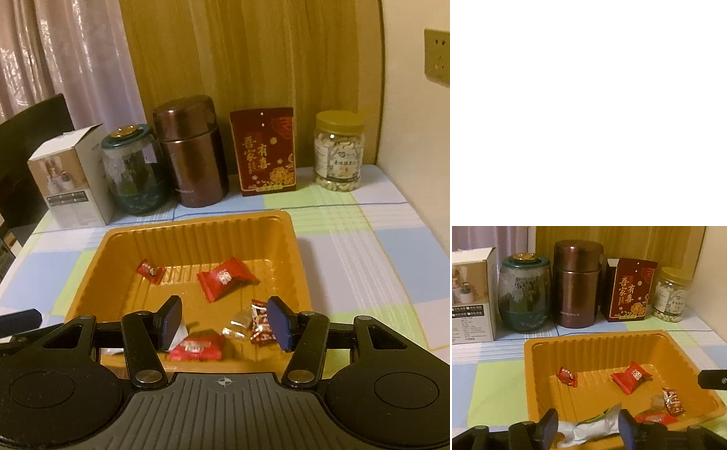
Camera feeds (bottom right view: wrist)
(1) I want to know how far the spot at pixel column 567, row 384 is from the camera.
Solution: 357mm
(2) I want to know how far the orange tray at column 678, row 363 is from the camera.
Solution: 356mm
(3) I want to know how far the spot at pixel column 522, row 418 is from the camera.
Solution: 290mm
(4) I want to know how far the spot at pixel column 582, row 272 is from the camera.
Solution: 442mm
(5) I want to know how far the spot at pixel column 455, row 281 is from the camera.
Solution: 337mm
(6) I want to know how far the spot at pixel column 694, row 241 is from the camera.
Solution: 570mm
